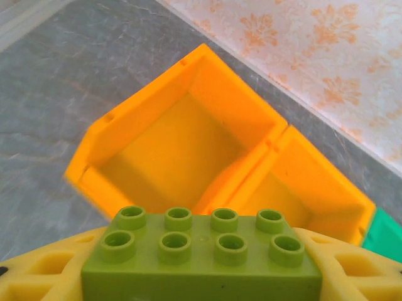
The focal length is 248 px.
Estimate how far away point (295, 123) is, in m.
0.35
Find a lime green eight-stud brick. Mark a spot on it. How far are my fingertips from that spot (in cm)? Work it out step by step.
Where the fingertips would meet: at (201, 242), depth ≈ 9.4 cm
Lime green eight-stud brick: at (204, 251), depth ≈ 6.4 cm
Ahead = object depth - fingertip depth = 6.4 - 9.4 = -3.0 cm
Right of the fingertips ≈ 0.0 cm
Down from the fingertips ≈ -0.9 cm
Straight-line distance = √(ahead² + right² + down²) = √((-3.0)² + 0.0² + (-0.9)²) = 3.1 cm
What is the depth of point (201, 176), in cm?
28.6
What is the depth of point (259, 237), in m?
0.07
